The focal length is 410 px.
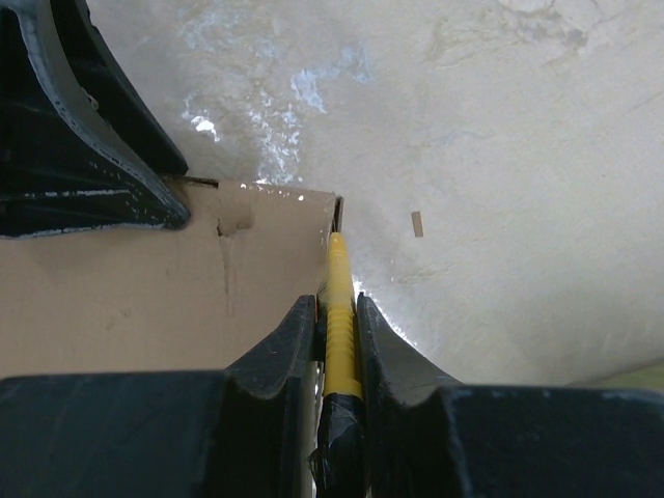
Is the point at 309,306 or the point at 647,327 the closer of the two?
the point at 309,306

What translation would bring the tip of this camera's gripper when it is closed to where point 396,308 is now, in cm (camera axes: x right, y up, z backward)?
(4.0, -1.9, -13.2)

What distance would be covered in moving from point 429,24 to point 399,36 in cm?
2.4

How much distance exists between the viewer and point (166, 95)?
26.5cm

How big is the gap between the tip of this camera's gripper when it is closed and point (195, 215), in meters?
0.10

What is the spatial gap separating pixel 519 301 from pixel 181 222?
23.1 centimetres

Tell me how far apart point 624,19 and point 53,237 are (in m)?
0.41

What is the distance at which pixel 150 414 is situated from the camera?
0.03 meters

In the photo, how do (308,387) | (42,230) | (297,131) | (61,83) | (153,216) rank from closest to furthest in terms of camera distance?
(308,387) → (61,83) → (42,230) → (153,216) → (297,131)

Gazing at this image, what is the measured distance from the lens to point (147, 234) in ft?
0.67

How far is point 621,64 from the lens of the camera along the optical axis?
0.30m

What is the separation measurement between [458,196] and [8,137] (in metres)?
0.25

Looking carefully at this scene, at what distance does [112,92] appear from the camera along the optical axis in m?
0.17

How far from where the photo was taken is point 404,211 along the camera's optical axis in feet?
0.93

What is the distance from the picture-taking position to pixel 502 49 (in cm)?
29.2

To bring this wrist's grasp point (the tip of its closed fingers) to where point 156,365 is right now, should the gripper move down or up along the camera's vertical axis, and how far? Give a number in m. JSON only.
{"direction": "down", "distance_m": 0.037}

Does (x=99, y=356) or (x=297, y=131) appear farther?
(x=297, y=131)

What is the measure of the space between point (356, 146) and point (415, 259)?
0.287ft

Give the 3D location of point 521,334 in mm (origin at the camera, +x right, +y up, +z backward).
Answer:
(130, -57, -291)

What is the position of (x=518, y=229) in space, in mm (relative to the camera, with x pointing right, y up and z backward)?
(128, 18, -292)

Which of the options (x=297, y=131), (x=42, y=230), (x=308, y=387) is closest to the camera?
(x=308, y=387)

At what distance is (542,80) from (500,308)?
0.17m

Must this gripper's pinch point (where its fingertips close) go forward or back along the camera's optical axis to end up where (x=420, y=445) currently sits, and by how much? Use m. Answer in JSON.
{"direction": "back", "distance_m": 0.107}

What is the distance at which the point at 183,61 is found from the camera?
0.27 metres

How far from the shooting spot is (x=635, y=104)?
0.30 meters

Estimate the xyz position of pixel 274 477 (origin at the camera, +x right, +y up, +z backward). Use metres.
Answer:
(-0.010, -0.035, -0.064)

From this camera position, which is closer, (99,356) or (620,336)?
(99,356)
